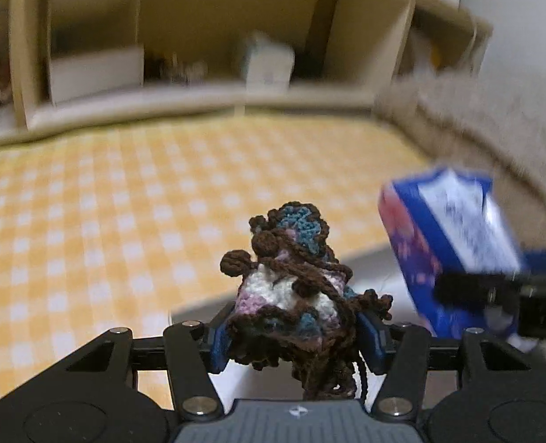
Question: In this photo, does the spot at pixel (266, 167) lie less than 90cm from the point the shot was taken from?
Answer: yes

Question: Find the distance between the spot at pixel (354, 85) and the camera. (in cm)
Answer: 73.0cm

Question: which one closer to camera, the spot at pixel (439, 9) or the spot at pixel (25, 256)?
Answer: the spot at pixel (25, 256)

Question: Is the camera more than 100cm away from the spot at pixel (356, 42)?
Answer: no

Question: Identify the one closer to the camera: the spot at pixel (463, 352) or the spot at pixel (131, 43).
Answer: the spot at pixel (463, 352)

